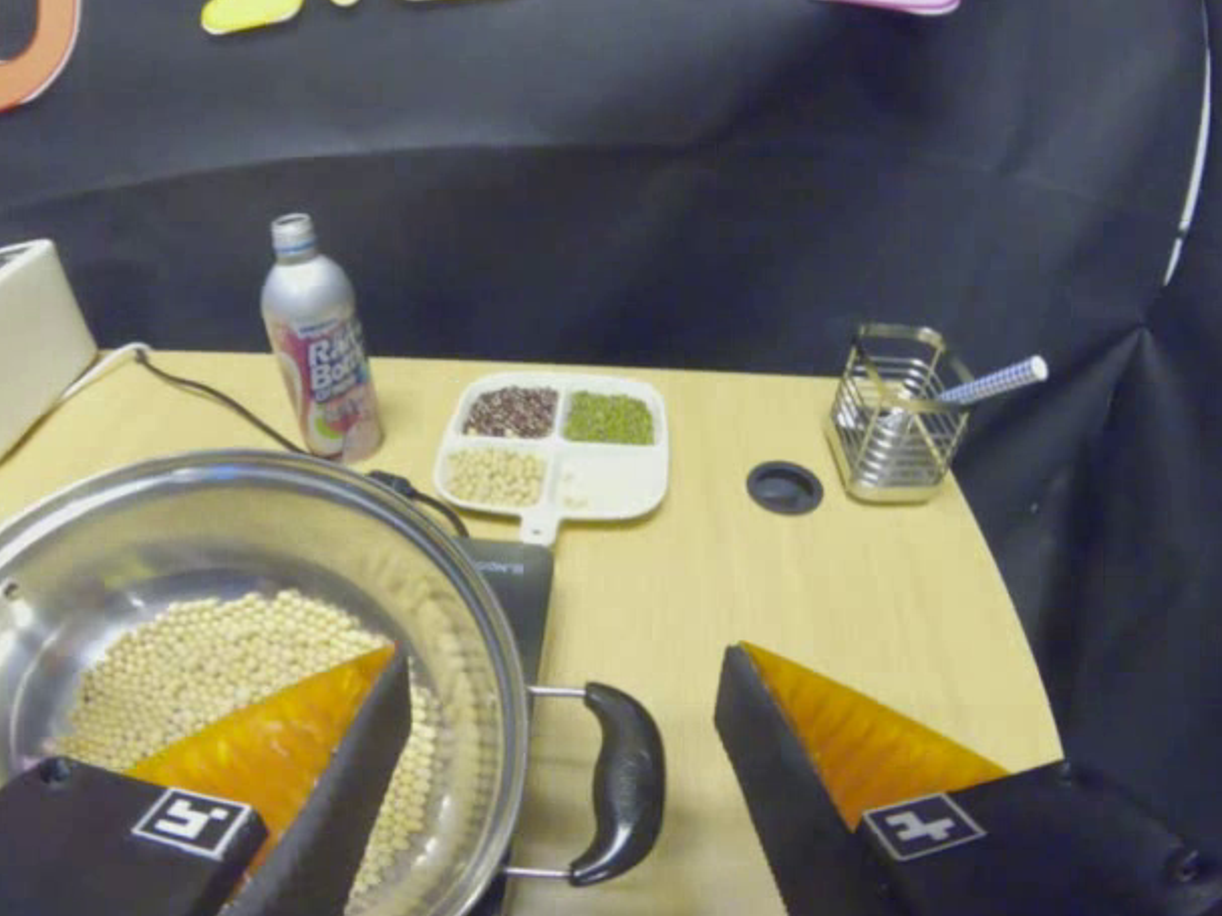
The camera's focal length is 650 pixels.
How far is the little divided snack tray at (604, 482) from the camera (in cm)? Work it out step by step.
Physical size ≈ 16.1 cm
Opposite edges: (439, 450), (666, 467)
Size in the image = √((666 − 439)² + (467 − 450)²) = 228 px
Distance from the camera = focal length × physical size ÷ size in the image = 650 × 16.1 ÷ 228 = 45.9 cm
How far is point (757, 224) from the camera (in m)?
0.572
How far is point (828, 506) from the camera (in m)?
0.404
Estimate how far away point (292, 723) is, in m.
0.107
